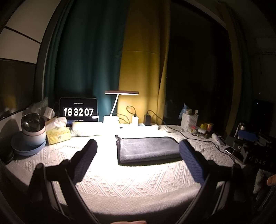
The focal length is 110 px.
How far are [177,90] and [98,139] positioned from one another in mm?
641

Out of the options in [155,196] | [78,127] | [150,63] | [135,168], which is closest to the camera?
[155,196]

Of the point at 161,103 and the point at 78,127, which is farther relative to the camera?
the point at 161,103

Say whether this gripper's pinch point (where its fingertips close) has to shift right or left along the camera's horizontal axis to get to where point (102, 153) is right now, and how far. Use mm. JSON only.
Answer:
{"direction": "left", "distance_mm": 138}

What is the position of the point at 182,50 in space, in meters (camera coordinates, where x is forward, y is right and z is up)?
(0.699, 0.365, 0.500)

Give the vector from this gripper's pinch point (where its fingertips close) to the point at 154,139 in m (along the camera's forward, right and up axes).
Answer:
(0.406, 0.088, -0.107)

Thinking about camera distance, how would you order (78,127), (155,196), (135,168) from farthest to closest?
(78,127), (135,168), (155,196)

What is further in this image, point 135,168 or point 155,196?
point 135,168

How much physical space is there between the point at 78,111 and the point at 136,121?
1.182ft

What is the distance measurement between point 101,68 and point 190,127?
0.74m

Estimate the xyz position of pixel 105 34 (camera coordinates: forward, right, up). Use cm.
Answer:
(55.0, -21.6, 52.5)

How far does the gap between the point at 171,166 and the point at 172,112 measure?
1.686 ft

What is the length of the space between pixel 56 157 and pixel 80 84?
47.6cm

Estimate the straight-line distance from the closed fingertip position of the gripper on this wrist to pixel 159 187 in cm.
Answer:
22.9

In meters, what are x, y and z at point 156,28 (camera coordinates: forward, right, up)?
(0.588, 0.140, 0.611)

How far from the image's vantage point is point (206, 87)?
0.78 meters

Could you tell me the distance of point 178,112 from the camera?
2.616ft

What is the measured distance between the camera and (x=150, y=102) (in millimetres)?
713

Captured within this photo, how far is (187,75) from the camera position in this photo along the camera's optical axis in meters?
0.75

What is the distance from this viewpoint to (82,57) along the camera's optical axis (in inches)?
21.95

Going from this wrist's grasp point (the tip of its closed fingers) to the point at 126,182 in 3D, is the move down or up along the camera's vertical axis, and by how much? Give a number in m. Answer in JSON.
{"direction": "down", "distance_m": 0.172}

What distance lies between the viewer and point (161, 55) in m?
0.66

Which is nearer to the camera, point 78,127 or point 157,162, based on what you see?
point 157,162

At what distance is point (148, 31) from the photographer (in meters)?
0.59

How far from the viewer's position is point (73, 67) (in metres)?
0.56

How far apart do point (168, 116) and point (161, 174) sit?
0.55 metres

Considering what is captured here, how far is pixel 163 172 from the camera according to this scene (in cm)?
31.3
